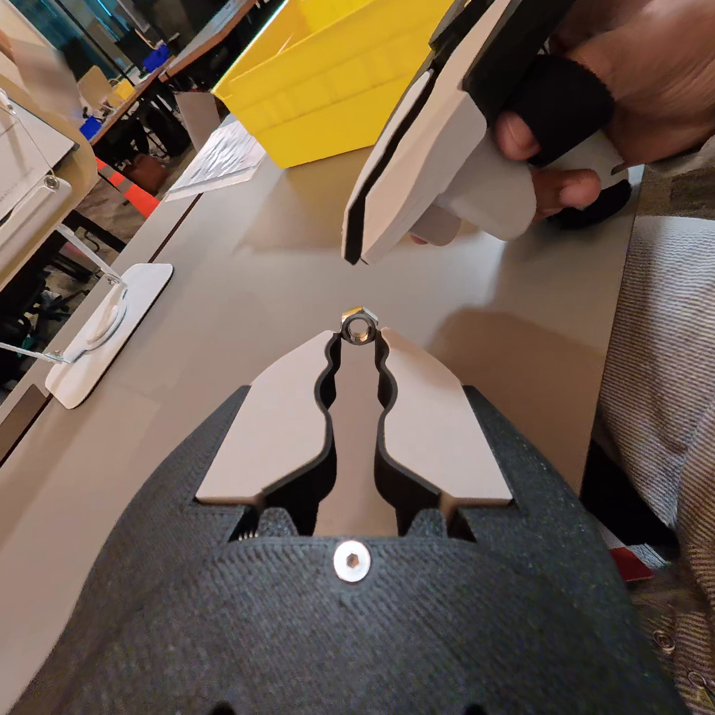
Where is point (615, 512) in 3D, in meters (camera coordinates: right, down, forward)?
(0.211, 0.127, 0.246)

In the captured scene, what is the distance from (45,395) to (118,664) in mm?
570

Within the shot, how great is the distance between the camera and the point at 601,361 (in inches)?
5.62

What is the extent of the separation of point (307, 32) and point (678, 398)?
0.588m

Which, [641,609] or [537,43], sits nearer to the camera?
[537,43]

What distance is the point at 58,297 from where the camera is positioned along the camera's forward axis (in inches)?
111.83

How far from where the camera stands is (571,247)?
0.175 metres

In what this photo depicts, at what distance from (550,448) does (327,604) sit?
0.129 meters

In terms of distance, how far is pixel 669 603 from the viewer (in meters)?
0.173

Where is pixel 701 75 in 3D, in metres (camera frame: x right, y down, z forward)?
(0.123, -0.101, 0.107)

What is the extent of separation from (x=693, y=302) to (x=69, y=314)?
3891 millimetres

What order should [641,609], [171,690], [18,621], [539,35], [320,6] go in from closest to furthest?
1. [171,690]
2. [539,35]
3. [641,609]
4. [18,621]
5. [320,6]

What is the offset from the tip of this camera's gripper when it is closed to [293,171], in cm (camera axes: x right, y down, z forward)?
(-8.3, -23.5, 25.1)

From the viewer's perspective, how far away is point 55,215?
0.317 m

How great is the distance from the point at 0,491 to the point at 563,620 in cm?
57.1

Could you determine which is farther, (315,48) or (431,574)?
(315,48)

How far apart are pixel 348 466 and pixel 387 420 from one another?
10.6 centimetres

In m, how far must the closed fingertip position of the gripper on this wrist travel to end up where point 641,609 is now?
0.238

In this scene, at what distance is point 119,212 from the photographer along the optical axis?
4.014 metres

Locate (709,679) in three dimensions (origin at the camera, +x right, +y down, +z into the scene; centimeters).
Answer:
(16.8, 15.4, 14.3)

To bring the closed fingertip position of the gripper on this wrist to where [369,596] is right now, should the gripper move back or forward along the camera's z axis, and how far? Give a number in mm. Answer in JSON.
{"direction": "back", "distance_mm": 98}

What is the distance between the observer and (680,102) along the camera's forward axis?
4.49 inches

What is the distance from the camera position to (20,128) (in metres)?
0.298

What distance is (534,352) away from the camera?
15.8 cm

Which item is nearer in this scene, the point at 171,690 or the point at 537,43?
the point at 171,690

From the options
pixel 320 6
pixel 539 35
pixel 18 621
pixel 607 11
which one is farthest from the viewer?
pixel 320 6

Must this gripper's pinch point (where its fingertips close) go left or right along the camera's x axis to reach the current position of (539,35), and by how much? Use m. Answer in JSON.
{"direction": "right", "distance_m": 0.052}
